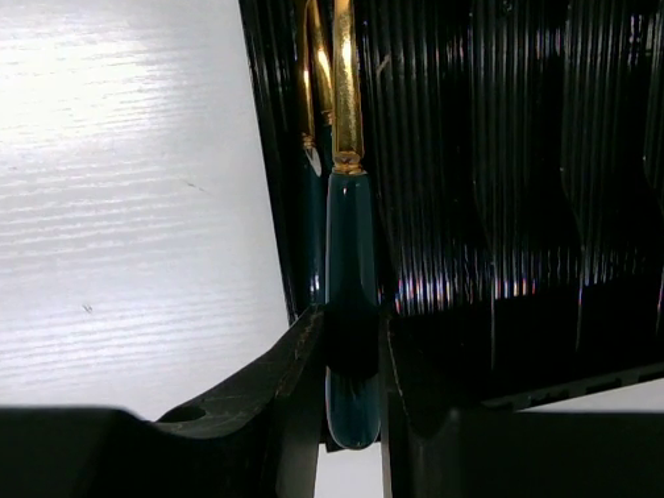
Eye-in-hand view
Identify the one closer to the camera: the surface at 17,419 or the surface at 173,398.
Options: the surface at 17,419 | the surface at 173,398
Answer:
the surface at 17,419
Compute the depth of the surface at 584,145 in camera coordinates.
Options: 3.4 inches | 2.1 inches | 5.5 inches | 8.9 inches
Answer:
8.9 inches
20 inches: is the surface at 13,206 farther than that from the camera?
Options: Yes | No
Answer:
No
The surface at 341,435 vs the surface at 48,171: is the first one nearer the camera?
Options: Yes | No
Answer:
Yes
